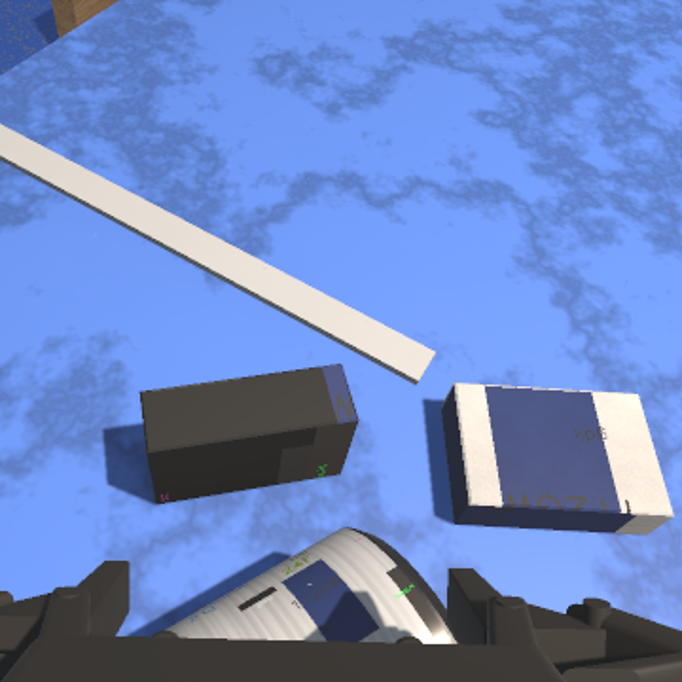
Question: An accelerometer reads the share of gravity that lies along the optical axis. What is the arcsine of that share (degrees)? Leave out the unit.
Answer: 54

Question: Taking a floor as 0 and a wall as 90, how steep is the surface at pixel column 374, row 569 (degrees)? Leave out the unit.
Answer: 27

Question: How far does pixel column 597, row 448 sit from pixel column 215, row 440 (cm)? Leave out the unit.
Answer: 15

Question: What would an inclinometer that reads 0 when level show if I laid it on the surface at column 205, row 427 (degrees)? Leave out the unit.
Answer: 0

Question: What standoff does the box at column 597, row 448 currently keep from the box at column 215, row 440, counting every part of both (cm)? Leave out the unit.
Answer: 4

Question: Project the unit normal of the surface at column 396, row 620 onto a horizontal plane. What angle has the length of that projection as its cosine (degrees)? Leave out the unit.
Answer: 86

